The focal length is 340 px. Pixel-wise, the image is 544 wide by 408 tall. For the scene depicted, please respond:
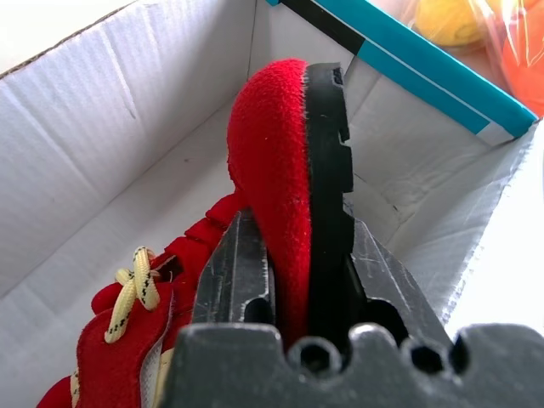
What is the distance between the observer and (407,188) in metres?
0.260

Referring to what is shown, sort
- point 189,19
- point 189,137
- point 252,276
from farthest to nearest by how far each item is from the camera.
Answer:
point 189,137, point 189,19, point 252,276

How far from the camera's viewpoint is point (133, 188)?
0.248 meters

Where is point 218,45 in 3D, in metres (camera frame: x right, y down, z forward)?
(-0.034, -0.108, 0.226)

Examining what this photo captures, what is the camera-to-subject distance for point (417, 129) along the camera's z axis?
217 millimetres

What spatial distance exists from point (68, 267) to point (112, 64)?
0.133m

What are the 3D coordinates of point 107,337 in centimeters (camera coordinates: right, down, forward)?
(-4.9, 4.0, 10.1)

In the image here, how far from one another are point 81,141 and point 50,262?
3.57 inches

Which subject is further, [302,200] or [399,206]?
[399,206]

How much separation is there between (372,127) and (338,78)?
0.177m

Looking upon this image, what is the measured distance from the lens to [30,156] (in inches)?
6.10

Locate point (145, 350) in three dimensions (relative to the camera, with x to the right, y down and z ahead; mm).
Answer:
(-35, 42, 96)

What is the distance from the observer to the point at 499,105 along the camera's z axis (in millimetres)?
172

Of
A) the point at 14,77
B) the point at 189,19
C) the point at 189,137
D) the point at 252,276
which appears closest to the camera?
the point at 252,276

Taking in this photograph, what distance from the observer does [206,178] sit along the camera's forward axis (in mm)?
258

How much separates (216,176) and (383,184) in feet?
0.444

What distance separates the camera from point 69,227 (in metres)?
0.216

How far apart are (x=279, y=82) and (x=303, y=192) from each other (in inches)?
0.99

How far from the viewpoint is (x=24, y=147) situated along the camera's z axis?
0.489 feet

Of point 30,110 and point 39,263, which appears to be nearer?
point 30,110

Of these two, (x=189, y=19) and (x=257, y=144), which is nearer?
(x=257, y=144)

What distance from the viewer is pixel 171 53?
0.194 metres
